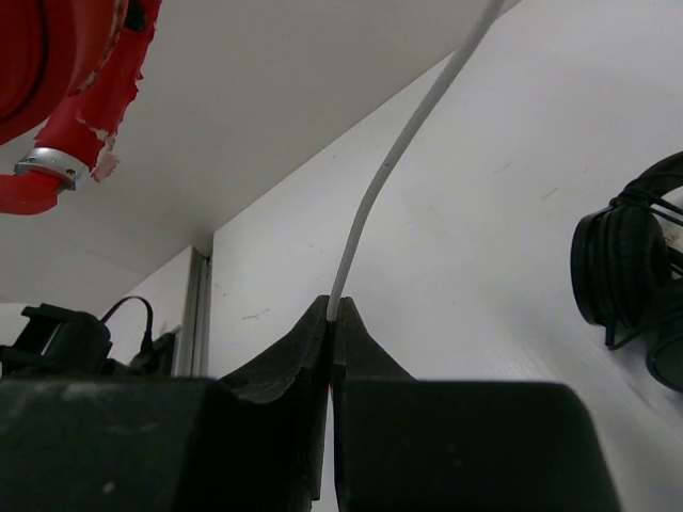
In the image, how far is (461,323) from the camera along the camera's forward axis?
0.313m

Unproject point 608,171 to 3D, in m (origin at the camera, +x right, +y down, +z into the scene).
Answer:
(0.203, -0.064, 0.327)

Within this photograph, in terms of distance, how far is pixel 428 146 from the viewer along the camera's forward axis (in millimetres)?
495

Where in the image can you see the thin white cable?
[396,148]

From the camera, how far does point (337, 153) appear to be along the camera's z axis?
0.619 meters

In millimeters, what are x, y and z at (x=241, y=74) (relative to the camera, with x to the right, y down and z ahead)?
(-153, -250, 581)

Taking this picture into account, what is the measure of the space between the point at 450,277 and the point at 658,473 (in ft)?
0.603

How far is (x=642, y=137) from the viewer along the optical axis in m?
0.329

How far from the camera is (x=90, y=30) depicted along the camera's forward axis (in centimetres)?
9.5

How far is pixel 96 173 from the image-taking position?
19.3cm

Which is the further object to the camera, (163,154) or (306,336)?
(163,154)

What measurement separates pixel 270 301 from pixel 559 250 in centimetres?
30.1

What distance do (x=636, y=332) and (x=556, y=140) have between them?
0.775ft

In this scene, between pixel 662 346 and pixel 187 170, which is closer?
pixel 662 346

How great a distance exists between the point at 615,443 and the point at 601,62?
0.373 metres

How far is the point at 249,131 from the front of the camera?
24.60 inches

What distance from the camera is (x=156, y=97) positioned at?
57.2 cm

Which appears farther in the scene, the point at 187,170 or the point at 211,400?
the point at 187,170
